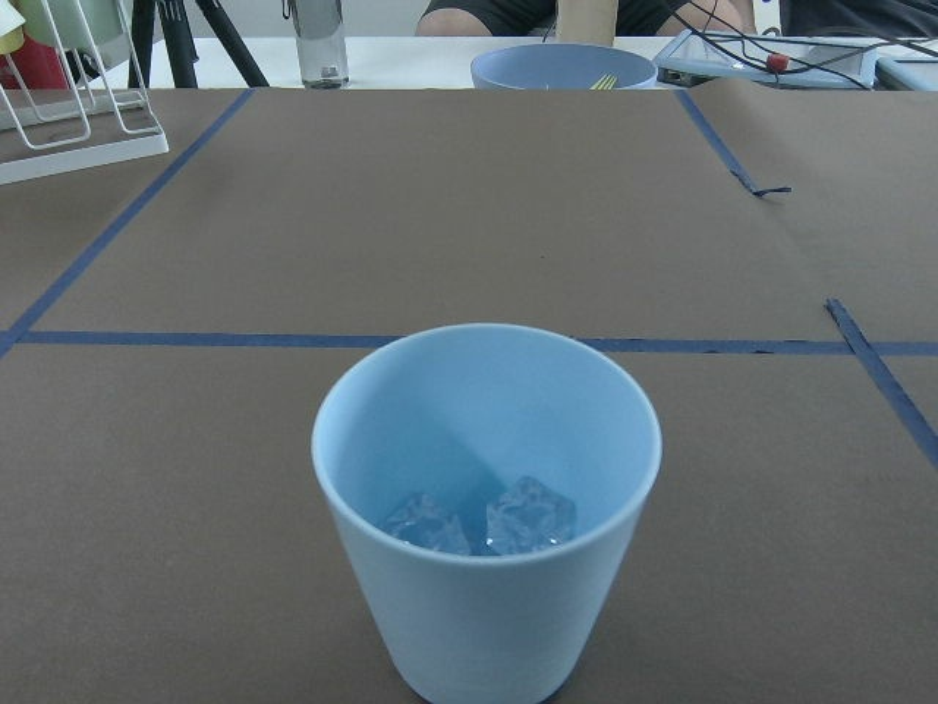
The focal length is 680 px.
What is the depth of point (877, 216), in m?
0.425
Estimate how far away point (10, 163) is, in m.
0.469
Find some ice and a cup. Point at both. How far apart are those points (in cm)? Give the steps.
Ice: pixel (529, 519), depth ≈ 19.5 cm
Cup: pixel (455, 411), depth ≈ 19.3 cm
Gap across the image ≈ 3.8 cm
Depth gap = 19.5 - 19.3 = 0.2 cm
Total distance = √(gap across the image² + depth gap²) = √(3.8² + 0.2²) = 3.8 cm
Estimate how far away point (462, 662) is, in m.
0.155
